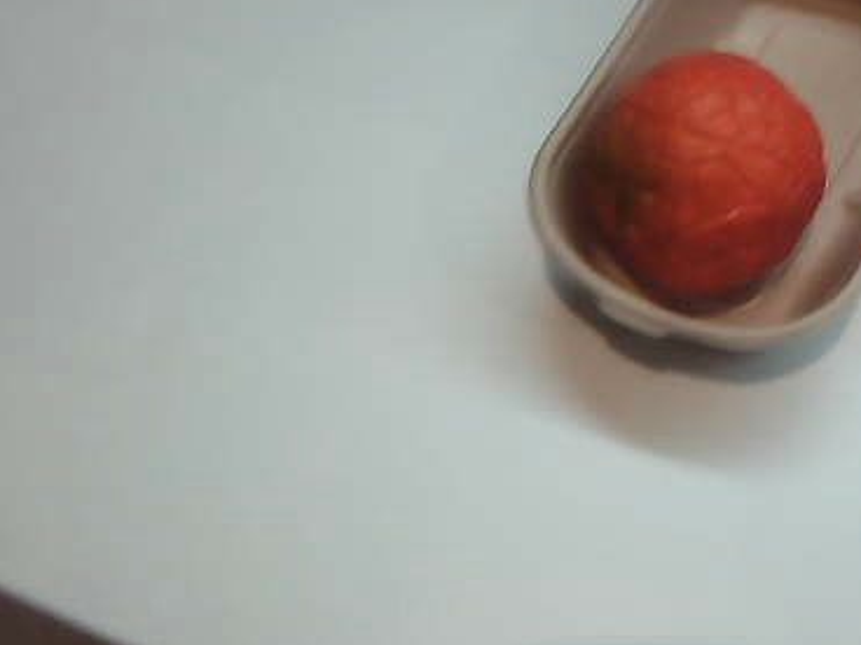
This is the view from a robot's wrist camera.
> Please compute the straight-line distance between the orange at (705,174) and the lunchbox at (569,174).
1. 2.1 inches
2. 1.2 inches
1.
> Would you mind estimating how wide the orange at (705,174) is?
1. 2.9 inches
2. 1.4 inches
1.
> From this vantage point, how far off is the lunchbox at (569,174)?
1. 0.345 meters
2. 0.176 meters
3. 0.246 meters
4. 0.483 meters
1.
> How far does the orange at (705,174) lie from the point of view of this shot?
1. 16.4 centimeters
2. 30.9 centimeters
2.
